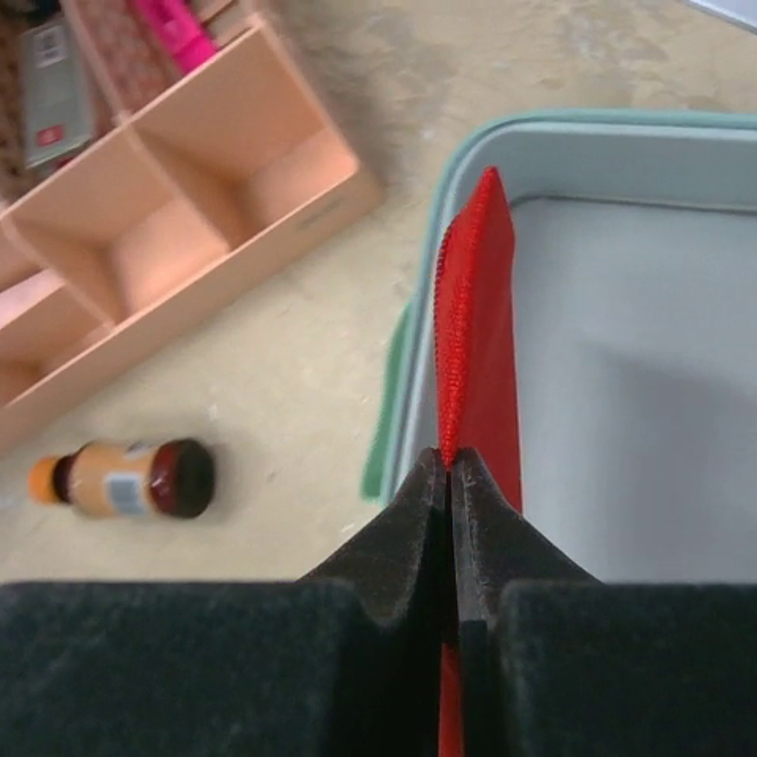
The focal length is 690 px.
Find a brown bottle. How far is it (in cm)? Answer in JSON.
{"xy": [120, 480], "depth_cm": 35.7}
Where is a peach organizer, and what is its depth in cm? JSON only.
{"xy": [223, 180], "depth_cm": 38.5}
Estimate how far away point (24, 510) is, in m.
0.42
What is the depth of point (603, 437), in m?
0.33
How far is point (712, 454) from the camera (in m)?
0.32
